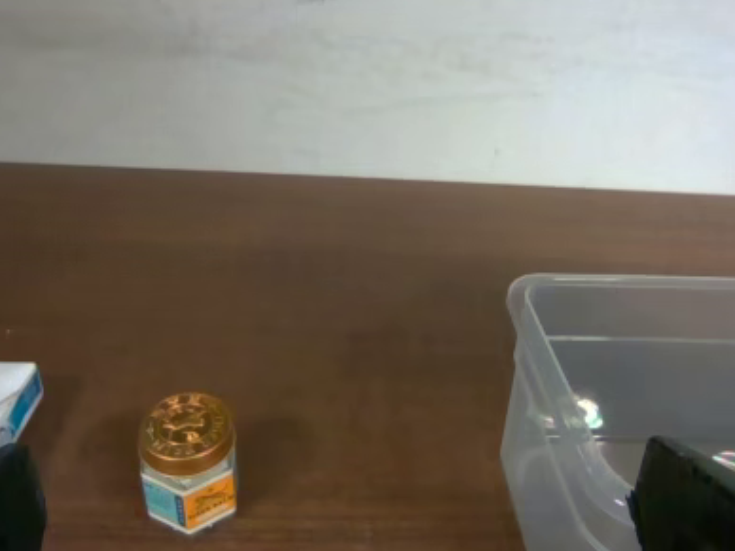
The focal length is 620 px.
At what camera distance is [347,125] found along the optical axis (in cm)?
60.4

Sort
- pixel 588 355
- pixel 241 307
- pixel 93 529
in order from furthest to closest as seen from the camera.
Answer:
pixel 241 307
pixel 588 355
pixel 93 529

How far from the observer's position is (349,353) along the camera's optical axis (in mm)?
389

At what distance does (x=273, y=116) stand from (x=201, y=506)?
420mm

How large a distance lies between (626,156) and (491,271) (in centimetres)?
24.5

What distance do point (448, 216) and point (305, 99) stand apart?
17.9 centimetres

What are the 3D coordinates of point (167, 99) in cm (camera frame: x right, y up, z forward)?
(-19.5, 17.2, 58.7)

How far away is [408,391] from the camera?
1.193 feet

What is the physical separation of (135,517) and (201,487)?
47mm

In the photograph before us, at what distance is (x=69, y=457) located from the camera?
12.00 inches

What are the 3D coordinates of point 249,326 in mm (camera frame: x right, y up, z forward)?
(-79, -33, 406)

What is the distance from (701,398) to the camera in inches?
12.72

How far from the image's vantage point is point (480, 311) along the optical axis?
0.437 m

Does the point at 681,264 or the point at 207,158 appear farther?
the point at 207,158

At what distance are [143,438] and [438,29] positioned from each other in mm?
448

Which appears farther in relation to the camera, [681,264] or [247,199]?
[247,199]

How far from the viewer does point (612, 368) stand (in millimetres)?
308

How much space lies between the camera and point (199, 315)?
0.412 meters

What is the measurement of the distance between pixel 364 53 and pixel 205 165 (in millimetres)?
196

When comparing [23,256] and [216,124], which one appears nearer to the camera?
[23,256]

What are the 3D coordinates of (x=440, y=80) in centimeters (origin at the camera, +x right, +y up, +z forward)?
(6.9, 18.6, 58.2)

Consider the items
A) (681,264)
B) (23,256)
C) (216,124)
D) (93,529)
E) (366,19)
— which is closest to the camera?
(93,529)

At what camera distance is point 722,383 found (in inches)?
12.57
